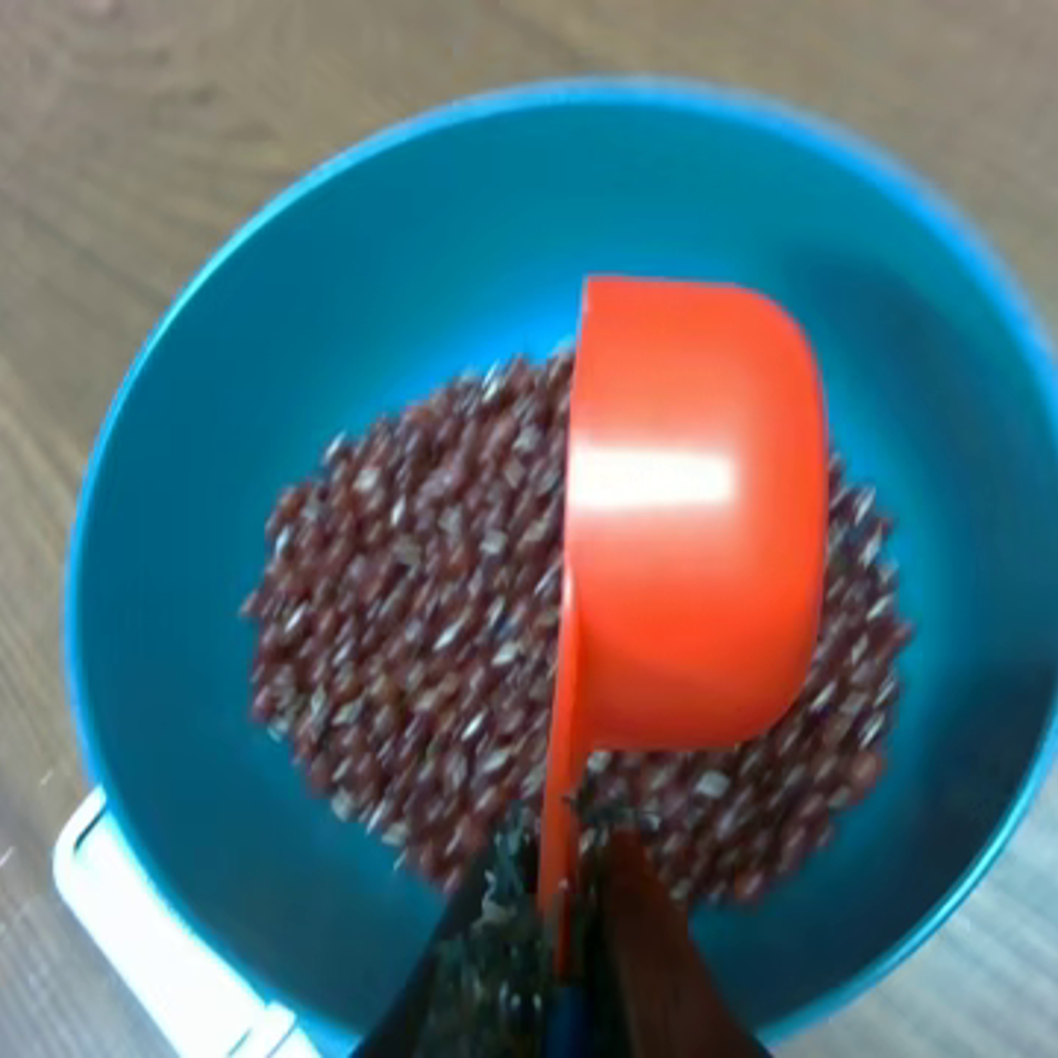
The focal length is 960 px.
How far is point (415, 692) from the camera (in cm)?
19.4
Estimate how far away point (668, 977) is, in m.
0.063
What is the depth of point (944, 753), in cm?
16.2
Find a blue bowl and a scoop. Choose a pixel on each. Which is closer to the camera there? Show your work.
Blue bowl: pixel (407, 265), depth ≈ 20.3 cm
Scoop: pixel (695, 524), depth ≈ 10.1 cm
Comparison: 10.1 < 20.3
Closer: scoop
